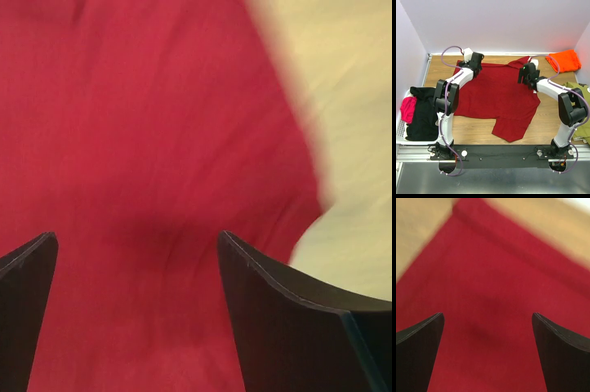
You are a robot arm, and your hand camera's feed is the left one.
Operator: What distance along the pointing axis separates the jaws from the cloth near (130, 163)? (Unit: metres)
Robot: Looks like 0.073 metres.
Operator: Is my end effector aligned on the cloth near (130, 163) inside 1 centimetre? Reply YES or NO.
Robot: NO.
